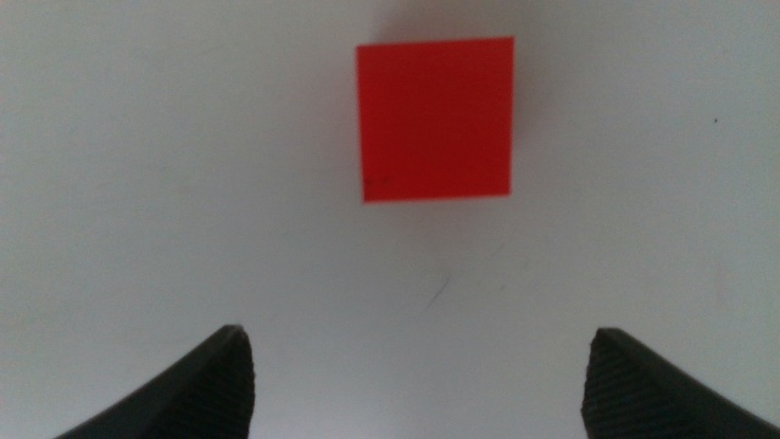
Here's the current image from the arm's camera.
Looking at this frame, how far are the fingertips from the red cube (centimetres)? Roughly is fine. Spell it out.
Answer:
Eight centimetres.
